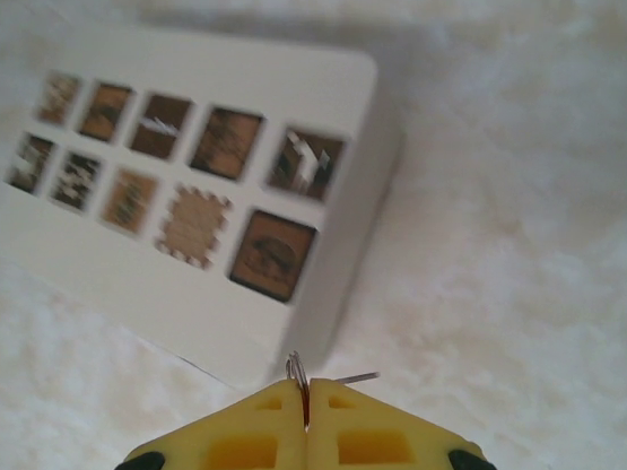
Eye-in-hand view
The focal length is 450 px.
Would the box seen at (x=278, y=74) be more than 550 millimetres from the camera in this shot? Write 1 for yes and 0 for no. 0
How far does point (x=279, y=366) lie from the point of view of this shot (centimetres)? About 21.2 centimetres.
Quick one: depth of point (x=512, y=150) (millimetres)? 270 millimetres.
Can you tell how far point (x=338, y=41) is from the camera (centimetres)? Looks like 33.2 centimetres.
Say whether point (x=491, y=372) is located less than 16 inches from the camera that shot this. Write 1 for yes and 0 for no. 1
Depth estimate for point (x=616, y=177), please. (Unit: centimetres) Close to 24.7 centimetres.
